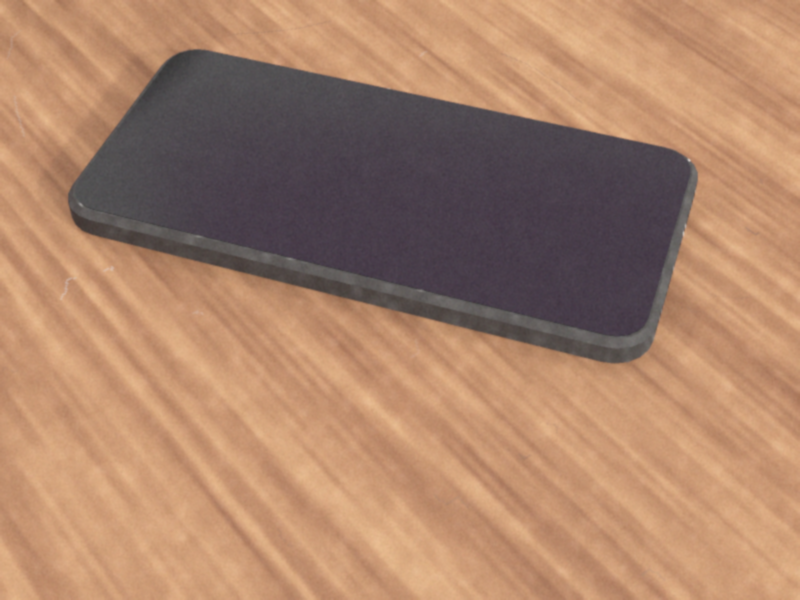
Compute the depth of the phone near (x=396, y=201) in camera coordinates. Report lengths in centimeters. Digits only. 32.0
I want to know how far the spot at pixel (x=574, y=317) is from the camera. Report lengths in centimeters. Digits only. 29.5
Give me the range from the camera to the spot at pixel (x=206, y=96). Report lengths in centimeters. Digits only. 34.6
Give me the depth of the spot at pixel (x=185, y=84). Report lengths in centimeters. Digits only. 35.0
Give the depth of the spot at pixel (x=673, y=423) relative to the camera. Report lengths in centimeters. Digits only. 28.5
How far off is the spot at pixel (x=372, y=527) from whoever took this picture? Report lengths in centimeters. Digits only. 26.8
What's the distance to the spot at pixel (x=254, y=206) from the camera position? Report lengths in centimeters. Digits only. 31.9
